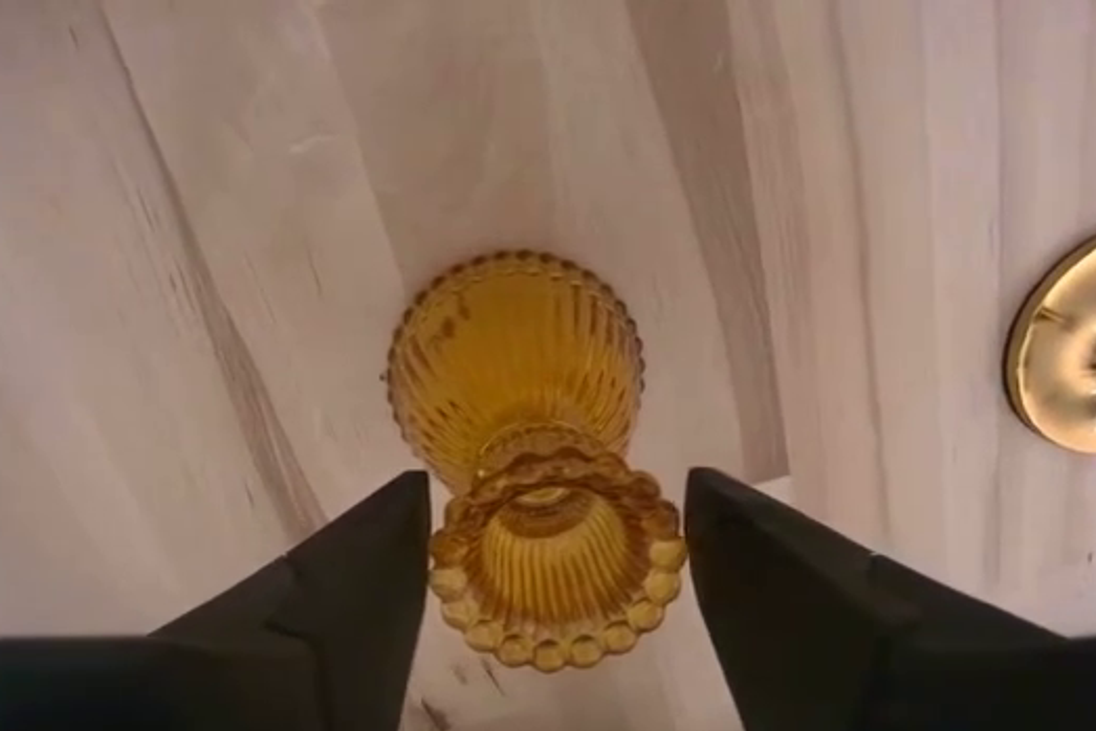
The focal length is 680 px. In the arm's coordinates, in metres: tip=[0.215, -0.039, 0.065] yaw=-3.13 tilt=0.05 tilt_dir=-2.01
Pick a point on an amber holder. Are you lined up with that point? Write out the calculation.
Amber holder: at (537, 472)
Where the gripper would land: (564, 496)
Gap right in the image ≈ -0.005 m
Gap up in the image ≈ 0.009 m
Image right, in the arm's axes = (cos(yaw), sin(yaw)) = (cos(-3.13), sin(-3.13)) = (-1.000, -0.012)
Image up, in the arm's axes = (-sin(yaw), cos(yaw)) = (0.012, -1.000)
Move = gap right × image right + gap up × image up = -0.005 × (-1.000, -0.012) + 0.009 × (0.012, -1.000) = (0.005, -0.009) m
Target = tip + move = (0.215, -0.039) + (0.005, -0.009) = (0.220, -0.048) m
Length of the move = √(0.005² + (-0.009)²) = 0.010 m
Lined up (within 0.02 m)? 0.010 < 0.02, so yes
